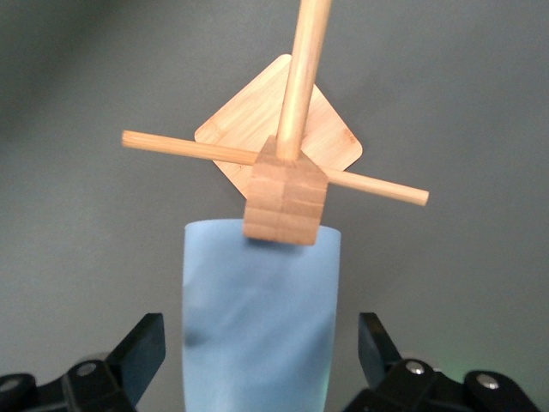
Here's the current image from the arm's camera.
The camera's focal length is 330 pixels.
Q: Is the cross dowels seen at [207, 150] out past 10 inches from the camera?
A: No.
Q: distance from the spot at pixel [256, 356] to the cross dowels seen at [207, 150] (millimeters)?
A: About 126 millimeters.
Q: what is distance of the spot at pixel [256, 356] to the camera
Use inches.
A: About 5.4 inches.
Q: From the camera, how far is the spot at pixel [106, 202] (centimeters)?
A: About 45.6 centimeters.
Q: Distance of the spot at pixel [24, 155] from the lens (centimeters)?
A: About 44.1 centimeters.
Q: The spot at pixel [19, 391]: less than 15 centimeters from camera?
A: Yes.
